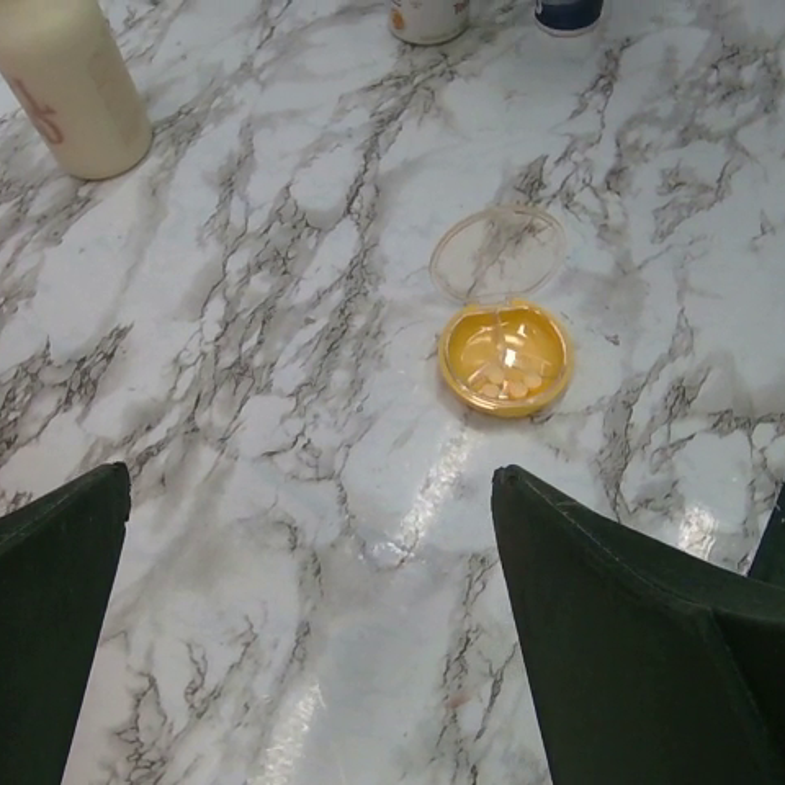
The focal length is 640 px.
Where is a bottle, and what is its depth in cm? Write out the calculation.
Position in the image: (54, 49)
Edge pixels: (21, 104), (117, 49)
Size in pixels = √((117 − 21)² + (104 − 49)²) = 111 px
Actual size ≈ 7.4 cm
Depth = focal length × actual size / size in pixels = 640 × 7.4 / 111 = 42.7 cm
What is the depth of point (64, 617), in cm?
11.5
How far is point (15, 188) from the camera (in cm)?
49.1
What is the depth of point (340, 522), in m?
0.345
